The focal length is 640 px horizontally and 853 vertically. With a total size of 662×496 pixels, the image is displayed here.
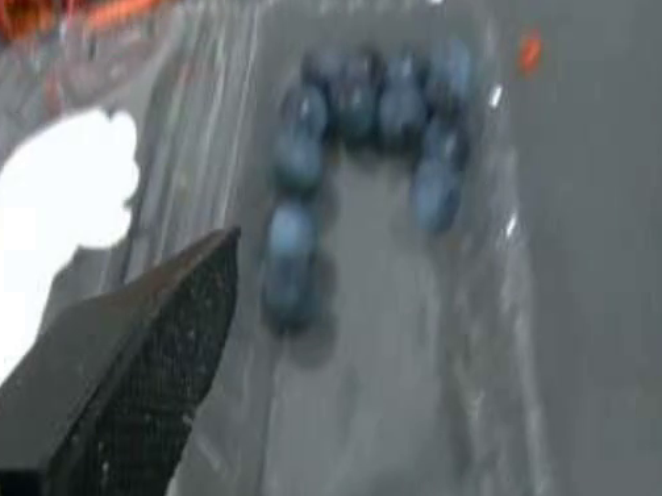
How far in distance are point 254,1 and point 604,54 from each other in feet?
0.576

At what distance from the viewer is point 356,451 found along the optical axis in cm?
20.4

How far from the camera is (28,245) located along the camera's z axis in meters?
0.230

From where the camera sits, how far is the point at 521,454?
0.641 ft

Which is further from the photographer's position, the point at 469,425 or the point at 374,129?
the point at 374,129

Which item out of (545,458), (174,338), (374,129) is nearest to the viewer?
(174,338)

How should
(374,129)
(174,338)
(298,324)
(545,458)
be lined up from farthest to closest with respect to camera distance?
(374,129)
(298,324)
(545,458)
(174,338)

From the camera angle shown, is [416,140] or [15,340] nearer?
[15,340]

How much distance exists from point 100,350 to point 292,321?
0.443 ft

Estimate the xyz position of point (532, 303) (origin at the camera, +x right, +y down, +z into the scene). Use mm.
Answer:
(73, 15, 222)

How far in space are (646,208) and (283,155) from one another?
144 millimetres

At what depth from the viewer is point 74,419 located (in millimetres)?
80

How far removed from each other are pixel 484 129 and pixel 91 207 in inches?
6.00

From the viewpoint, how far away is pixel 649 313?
0.700 ft

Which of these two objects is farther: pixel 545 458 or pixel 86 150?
pixel 86 150

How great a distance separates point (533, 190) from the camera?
0.248 m

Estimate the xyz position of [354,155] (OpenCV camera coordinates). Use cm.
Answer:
(1.1, -2.9, 26.8)

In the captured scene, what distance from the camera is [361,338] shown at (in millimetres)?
224

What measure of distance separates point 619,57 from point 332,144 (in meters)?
0.140

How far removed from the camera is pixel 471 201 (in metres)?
0.248

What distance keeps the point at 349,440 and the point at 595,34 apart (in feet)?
0.641

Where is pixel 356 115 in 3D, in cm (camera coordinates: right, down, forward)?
(1.2, -4.0, 26.1)

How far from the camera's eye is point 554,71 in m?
0.282
